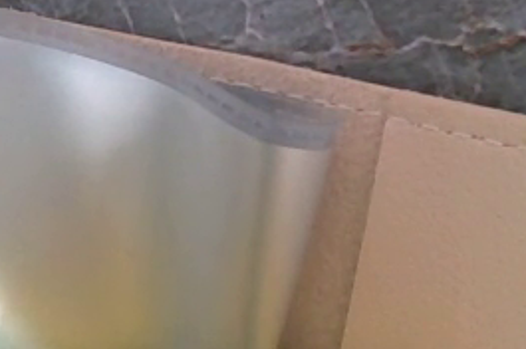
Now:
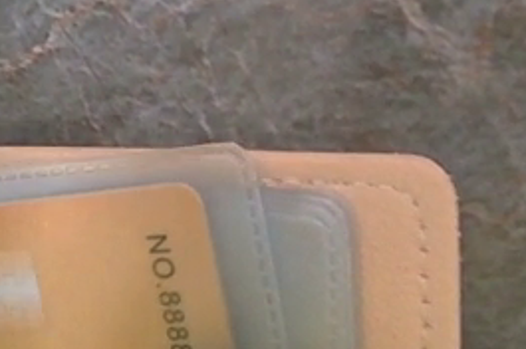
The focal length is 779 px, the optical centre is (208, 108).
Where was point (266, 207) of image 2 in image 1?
moved
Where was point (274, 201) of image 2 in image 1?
moved
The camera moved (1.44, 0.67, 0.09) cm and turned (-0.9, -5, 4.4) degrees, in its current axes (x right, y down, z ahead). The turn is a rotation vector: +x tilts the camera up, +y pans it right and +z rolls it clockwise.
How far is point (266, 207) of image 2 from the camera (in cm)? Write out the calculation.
In image 1: it moved, so can't triangulate
Depth ≈ 8.8 cm
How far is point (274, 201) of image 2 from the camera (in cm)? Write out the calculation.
In image 1: it moved, so can't triangulate
Depth ≈ 8.8 cm
